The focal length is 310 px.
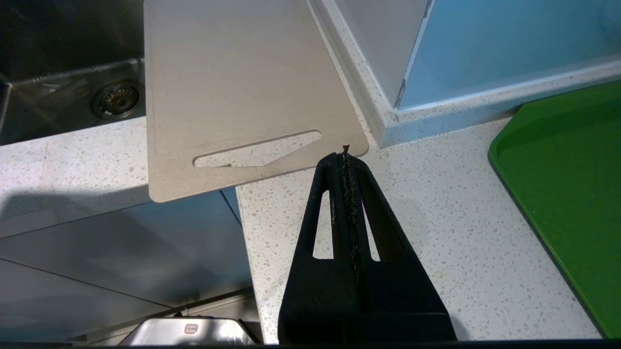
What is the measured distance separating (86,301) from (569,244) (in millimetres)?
771

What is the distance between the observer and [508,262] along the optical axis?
0.288 m

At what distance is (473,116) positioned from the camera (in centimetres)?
34.7

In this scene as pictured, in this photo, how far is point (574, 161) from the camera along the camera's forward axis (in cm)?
34.1

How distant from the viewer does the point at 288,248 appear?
30.5 centimetres

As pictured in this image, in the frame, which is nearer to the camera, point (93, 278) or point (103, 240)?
point (103, 240)

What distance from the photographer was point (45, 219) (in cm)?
35.0

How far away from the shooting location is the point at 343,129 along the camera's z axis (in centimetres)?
36.3

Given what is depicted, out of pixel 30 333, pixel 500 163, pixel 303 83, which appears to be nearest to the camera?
pixel 500 163

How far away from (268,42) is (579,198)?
1.349 feet

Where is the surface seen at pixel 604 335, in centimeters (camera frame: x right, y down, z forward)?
(24.4, 13.3, 25.8)

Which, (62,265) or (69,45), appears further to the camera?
(69,45)

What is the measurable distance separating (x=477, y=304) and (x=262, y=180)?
236 mm

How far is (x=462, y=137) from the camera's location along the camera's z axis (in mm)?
356

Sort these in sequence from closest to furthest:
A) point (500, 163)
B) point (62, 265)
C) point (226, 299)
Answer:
point (500, 163)
point (62, 265)
point (226, 299)

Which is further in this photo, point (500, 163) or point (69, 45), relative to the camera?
point (69, 45)

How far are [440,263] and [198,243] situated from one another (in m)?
0.364

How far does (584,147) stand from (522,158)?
76 mm

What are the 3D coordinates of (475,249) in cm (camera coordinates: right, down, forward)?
(15.6, 7.0, 29.5)

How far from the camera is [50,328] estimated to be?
678mm

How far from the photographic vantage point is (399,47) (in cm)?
27.1

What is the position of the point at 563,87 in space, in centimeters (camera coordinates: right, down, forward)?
(28.0, -9.9, 34.3)

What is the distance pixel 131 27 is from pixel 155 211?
51.0 cm
